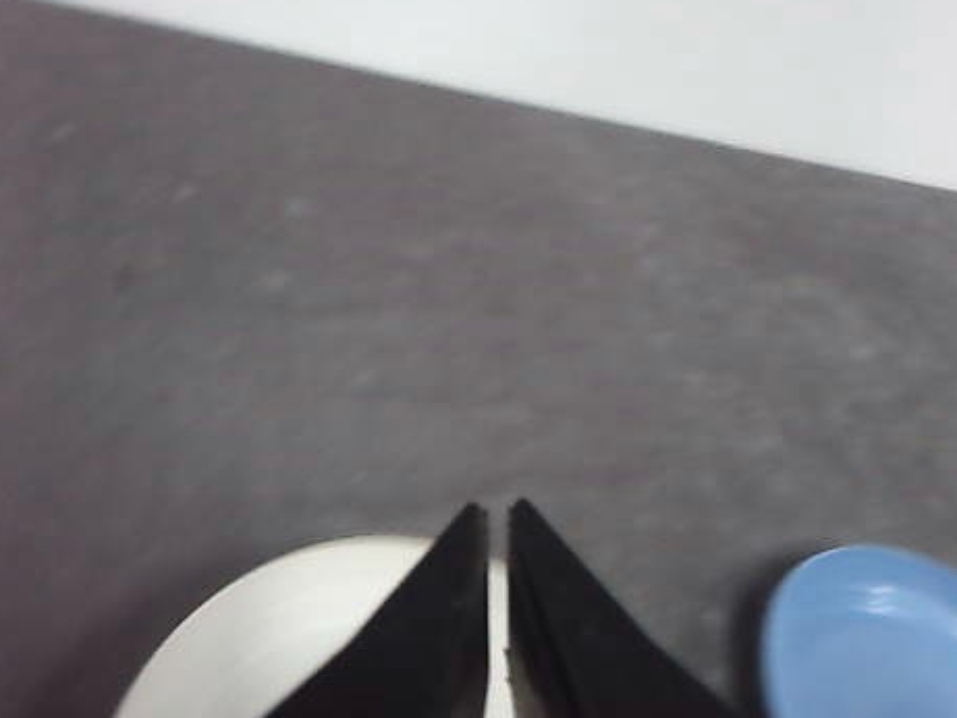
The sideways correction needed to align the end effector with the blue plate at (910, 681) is 0.20 m right.
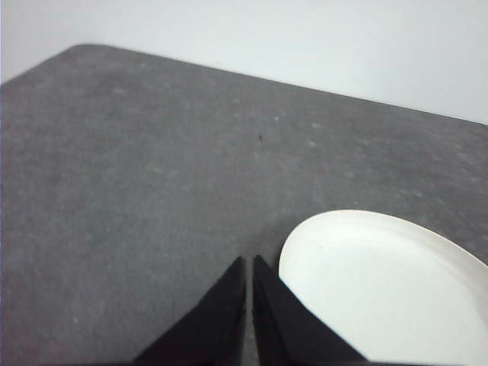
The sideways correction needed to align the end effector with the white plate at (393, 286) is 0.12 m right.
